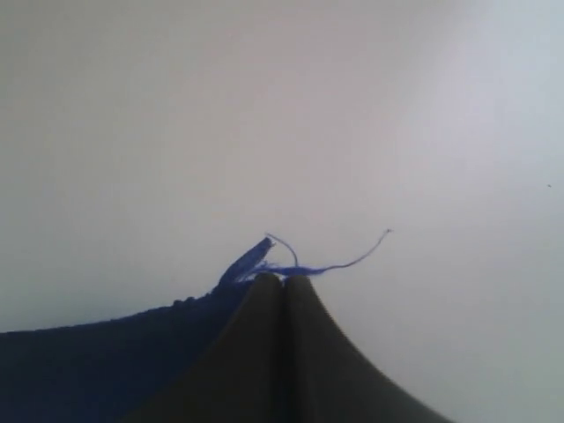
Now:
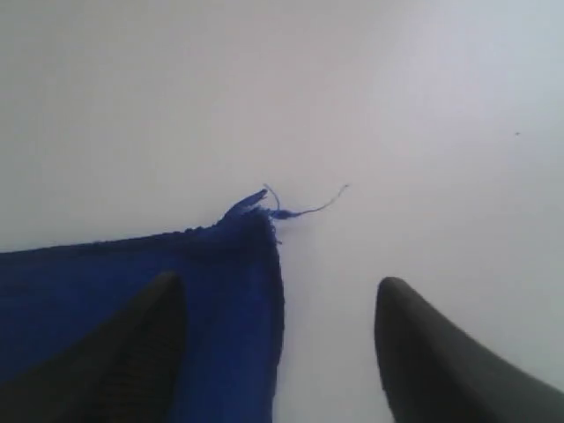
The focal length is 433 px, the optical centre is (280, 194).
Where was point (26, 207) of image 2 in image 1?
[103, 233]
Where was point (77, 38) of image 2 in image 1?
[156, 84]
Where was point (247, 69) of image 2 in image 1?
[306, 115]
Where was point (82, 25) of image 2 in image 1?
[160, 74]
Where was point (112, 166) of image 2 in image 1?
[182, 198]
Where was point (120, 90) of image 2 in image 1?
[191, 131]
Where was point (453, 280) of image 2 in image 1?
[507, 322]
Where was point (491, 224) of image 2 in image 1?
[543, 268]
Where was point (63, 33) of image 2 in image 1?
[143, 79]
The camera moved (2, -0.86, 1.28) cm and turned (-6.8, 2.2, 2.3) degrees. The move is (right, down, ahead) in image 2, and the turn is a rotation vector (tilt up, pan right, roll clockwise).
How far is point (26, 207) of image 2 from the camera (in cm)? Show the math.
In image 1: (103, 233)
Lens distortion: small
With the camera's turn undone = (103, 233) rotated by (6.8, -2.2, -2.3) degrees = (85, 189)
Shift in x = 85 - 26 = 59 px
Pixels from centre = 85 - 280 = -195 px
Depth = (focal length * move right - pixels from centre * move ahead) / shift = (433 * 2 - (-195) * 1.28) / 59 = (866 - (-249.6)) / 59 = 1115.6 / 59 = 18.9 cm
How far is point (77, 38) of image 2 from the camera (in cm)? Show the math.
In image 1: (156, 84)
Lens distortion: small
With the camera's turn undone = (156, 84) rotated by (6.8, -2.2, -2.3) degrees = (127, 31)
Shift in x = 127 - 77 = 50 px
Pixels from centre = 127 - 280 = -153 px
Depth = (focal length * move right - pixels from centre * move ahead) / shift = (433 * 2 - (-153) * 1.28) / 50 = (866 - (-195.84)) / 50 = 1061.84 / 50 = 21.2 cm
